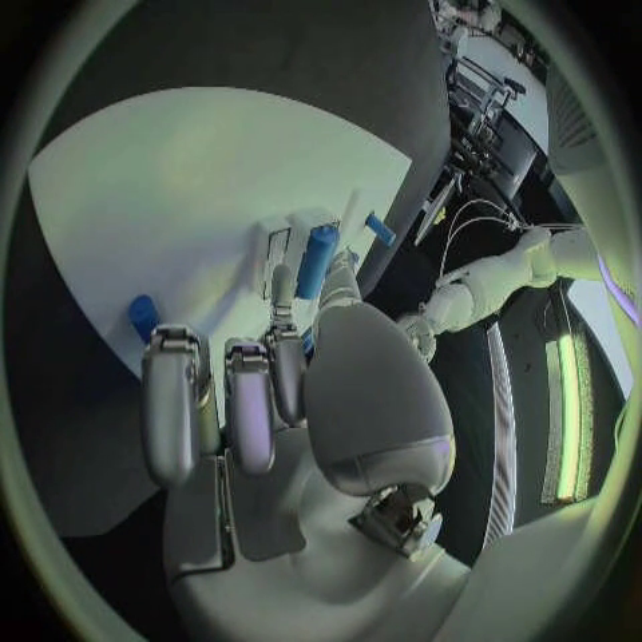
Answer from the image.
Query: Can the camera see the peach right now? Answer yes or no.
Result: No
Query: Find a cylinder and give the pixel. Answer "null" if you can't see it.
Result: [316, 261]
